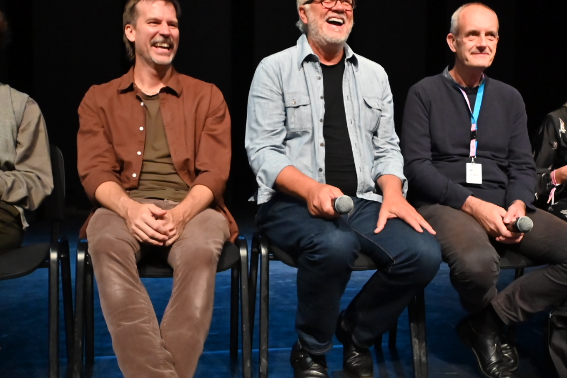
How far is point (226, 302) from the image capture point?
11.2 feet

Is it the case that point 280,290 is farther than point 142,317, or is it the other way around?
point 280,290

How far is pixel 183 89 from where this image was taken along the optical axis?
2522 millimetres

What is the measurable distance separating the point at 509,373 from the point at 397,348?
491 millimetres

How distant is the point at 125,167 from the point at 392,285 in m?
1.01

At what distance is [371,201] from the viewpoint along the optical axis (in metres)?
2.49

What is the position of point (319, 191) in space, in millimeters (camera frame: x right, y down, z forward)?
(114, 9, 2196)

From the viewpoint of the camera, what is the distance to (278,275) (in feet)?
12.8

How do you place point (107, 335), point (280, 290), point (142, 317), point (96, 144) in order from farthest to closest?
point (280, 290) > point (107, 335) > point (96, 144) > point (142, 317)

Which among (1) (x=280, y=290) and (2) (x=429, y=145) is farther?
(1) (x=280, y=290)

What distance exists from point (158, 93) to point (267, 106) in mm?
405

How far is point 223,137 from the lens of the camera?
98.4 inches

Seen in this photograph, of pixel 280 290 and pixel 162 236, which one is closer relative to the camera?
pixel 162 236

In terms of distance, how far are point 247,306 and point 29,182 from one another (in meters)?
0.86

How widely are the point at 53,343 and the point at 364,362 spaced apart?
1.03 metres

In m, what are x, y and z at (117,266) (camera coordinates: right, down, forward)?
(-0.49, 0.23, 2.05)

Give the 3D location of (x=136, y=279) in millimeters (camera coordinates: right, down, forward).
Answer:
(-434, 267, 2062)

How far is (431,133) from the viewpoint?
103 inches

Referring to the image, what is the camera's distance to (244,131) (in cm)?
662

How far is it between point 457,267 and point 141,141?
1.17 metres

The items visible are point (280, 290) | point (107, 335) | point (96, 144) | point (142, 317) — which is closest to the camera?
point (142, 317)

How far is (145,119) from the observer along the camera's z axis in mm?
2465

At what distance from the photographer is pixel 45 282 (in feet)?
12.4
